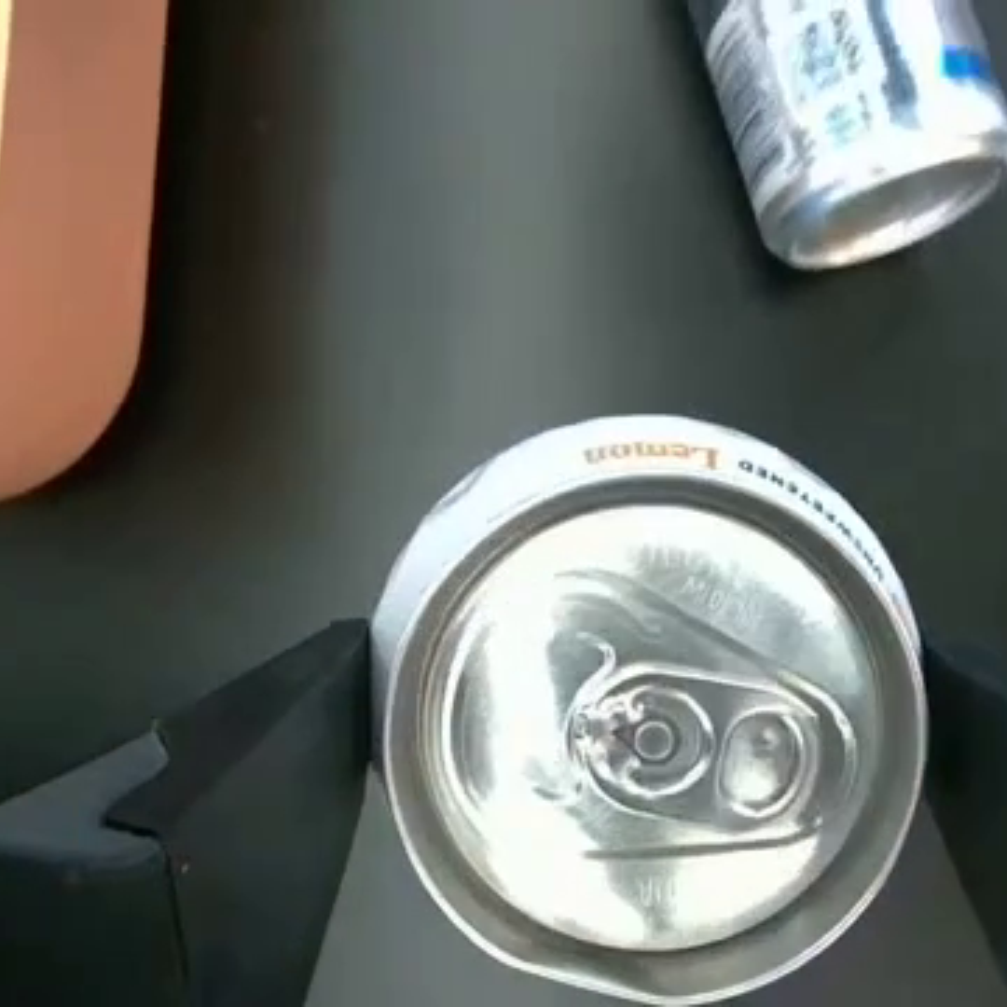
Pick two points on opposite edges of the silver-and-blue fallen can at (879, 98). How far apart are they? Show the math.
Physical span ~ 4.9 cm
Opposite edges: (733, 145), (989, 63)
Span in pixels = sqrt((989 - 733)**2 + (145 - 63)**2) = 269 px
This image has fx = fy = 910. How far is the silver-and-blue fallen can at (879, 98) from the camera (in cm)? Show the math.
Depth = focal length * physical span / span in pixels = 910 * 4.9 / 269 = 16.6 cm
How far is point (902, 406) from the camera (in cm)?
20.8
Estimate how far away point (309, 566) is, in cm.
21.3
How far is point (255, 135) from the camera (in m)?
0.224
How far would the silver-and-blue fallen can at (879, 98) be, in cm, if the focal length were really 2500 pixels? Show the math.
Depth = focal length * physical span / span in pixels = 2500 * 4.9 / 269 = 45.5 cm
